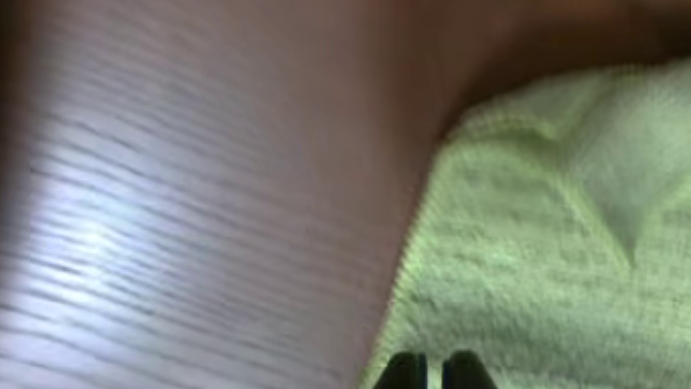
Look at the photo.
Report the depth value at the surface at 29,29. 16.6 cm
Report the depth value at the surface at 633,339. 19.5 cm
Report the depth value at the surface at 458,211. 18.3 cm
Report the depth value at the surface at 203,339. 19.2 cm
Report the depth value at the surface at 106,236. 18.2 cm
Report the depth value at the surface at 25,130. 17.3 cm
